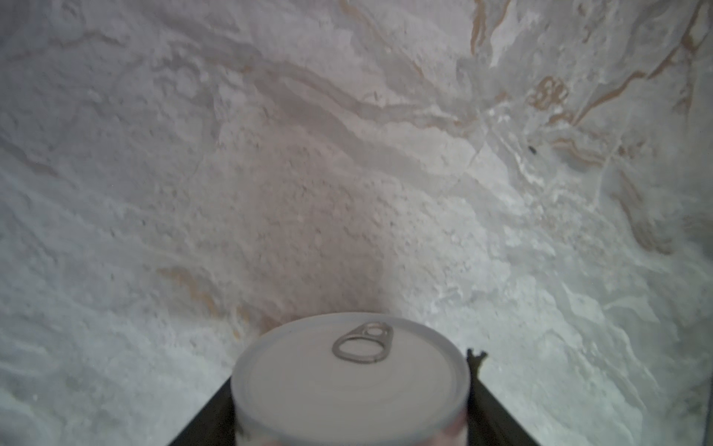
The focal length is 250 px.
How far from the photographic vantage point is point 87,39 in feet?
0.365

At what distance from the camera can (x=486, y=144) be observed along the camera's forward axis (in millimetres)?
133

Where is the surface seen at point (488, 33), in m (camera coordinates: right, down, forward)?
(0.073, -0.097, 0.132)

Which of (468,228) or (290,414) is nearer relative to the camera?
(290,414)

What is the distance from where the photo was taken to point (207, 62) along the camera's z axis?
11.7 centimetres

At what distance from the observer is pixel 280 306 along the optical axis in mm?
123

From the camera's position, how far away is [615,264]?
14.3cm

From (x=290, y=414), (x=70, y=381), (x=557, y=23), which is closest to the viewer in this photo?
(x=290, y=414)

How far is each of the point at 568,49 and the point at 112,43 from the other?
8.99 inches

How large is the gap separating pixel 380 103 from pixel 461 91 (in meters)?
0.044

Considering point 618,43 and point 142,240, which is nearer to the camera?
point 142,240

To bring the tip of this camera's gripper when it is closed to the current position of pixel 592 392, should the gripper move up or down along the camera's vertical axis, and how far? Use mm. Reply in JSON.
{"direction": "down", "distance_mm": 36}

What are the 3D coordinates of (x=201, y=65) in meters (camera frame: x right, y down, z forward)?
(-0.069, -0.072, 0.117)

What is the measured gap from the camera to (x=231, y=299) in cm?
12.0

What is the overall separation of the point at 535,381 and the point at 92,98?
25.8 cm

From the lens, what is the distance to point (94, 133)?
0.112m

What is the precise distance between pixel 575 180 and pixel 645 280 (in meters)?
0.071

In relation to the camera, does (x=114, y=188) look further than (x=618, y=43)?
No

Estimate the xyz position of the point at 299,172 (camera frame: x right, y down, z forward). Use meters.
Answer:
(-0.024, -0.026, 0.123)

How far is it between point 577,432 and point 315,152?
206 mm

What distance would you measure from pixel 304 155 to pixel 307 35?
0.178 feet

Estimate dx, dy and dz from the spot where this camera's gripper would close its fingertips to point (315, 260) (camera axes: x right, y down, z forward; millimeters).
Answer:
(-16, -37, 30)

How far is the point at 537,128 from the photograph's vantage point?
0.136m

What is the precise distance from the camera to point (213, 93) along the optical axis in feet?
0.386

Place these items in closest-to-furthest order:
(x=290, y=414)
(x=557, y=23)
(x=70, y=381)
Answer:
(x=290, y=414), (x=70, y=381), (x=557, y=23)

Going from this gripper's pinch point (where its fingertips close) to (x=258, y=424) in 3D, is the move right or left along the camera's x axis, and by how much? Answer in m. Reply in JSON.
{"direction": "left", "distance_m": 0.022}

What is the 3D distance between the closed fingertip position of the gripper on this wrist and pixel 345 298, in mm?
37
